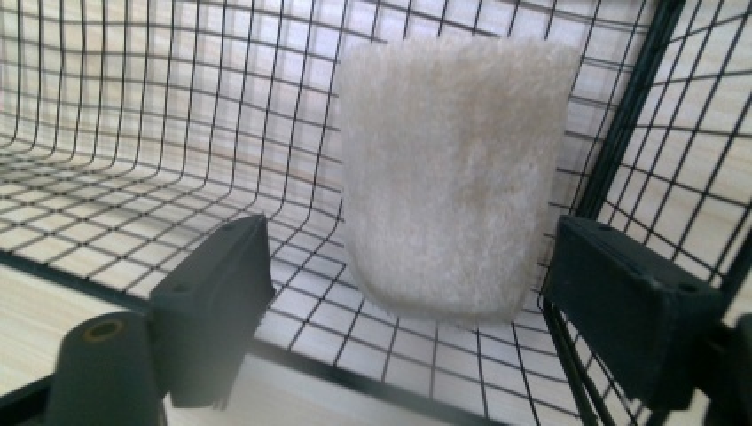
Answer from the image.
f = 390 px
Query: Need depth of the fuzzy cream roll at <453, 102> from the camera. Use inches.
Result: 3.5
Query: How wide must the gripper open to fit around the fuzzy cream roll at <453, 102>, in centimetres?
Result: 5.6
